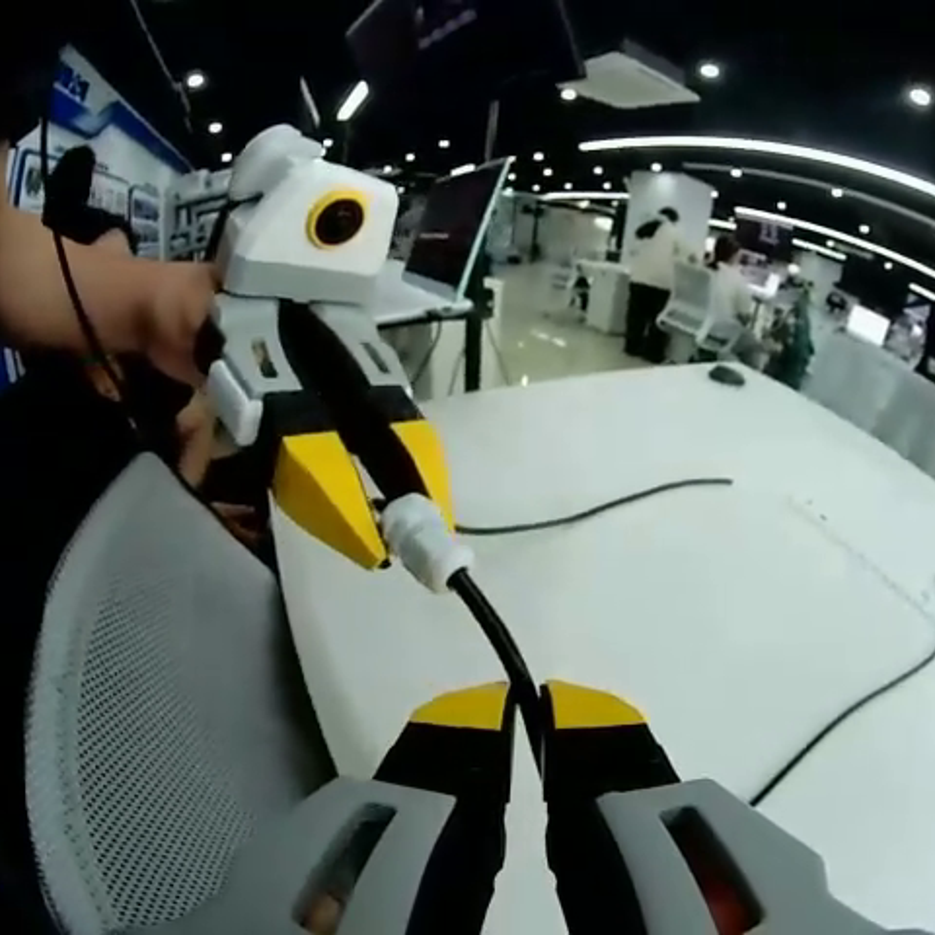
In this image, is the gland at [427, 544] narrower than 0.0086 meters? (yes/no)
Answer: no
